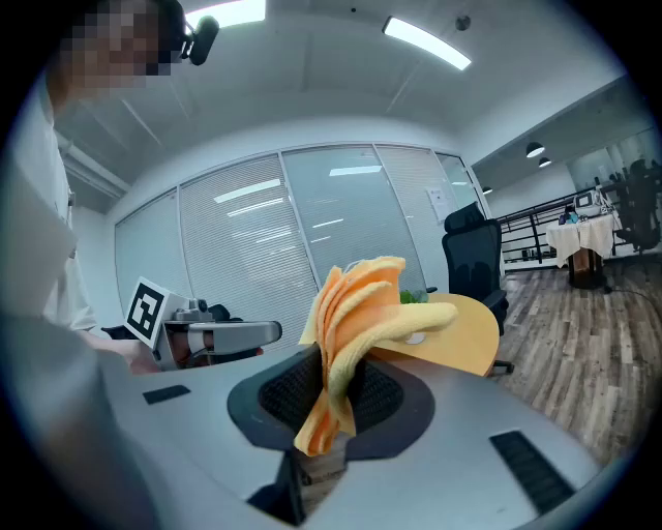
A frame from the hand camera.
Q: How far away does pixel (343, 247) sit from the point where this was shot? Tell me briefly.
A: From the viewpoint of this photo, pixel (343, 247) is 1.42 m away.
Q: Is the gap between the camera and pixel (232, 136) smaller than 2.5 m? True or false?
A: true
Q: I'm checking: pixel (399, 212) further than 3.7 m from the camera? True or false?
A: false
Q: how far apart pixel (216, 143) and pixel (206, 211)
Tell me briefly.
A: A string stretched from pixel (216, 143) to pixel (206, 211) would measure 0.88 m.
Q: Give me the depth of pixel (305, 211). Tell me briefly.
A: The distance between the lens and pixel (305, 211) is 1.37 m.
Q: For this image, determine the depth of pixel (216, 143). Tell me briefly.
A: Pixel (216, 143) appears at a camera distance of 1.24 m.
